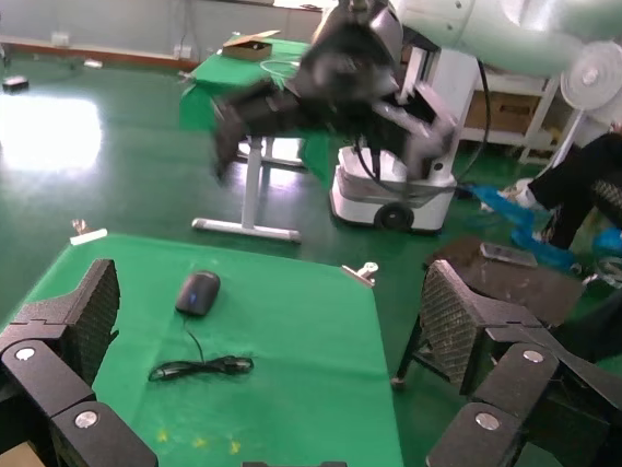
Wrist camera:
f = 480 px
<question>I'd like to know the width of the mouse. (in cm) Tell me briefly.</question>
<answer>The mouse: about 5.1 centimeters.</answer>
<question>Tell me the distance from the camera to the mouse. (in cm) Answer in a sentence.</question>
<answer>That's 68.3 centimeters.</answer>
